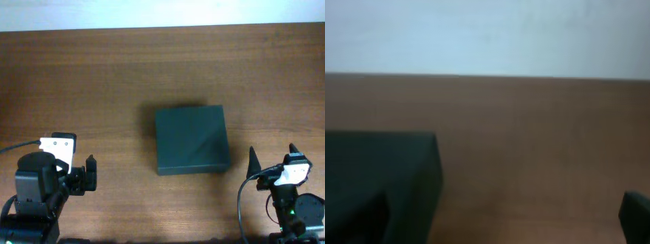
**The box at [343, 175] — left of the gripper or not? Write 1 for yes and 0 for no.**
1

**what depth is the box at [343, 175] at
Use centimetres. Tell me briefly.**
It's roughly 22.0 centimetres from the lens.

